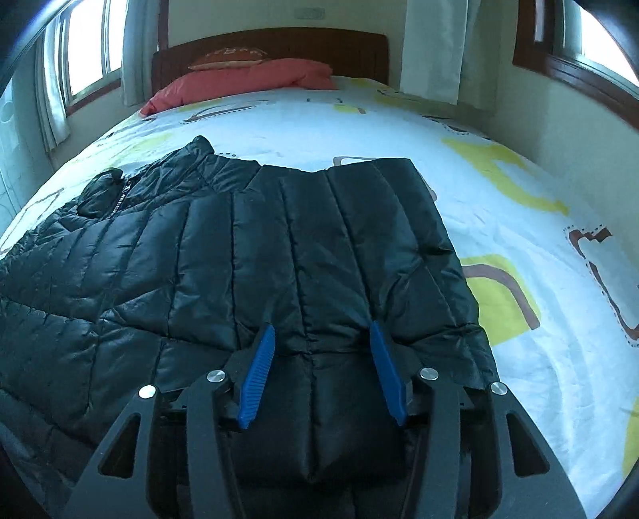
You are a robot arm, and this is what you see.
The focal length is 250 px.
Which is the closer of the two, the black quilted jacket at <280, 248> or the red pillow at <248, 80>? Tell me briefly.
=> Going with the black quilted jacket.
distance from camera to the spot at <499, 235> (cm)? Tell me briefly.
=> Close to 20.4 centimeters.
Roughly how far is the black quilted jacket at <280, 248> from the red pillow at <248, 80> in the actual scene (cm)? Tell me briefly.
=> Approximately 101.4 centimeters.
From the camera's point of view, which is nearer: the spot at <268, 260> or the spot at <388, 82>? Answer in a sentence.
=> The spot at <268, 260> is closer to the camera.
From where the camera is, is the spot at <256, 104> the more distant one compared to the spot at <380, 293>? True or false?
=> True
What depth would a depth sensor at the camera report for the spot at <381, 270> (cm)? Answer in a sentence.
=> That's 13.6 centimeters.
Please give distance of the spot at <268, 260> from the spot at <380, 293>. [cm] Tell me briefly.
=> Just about 6.6 centimeters.
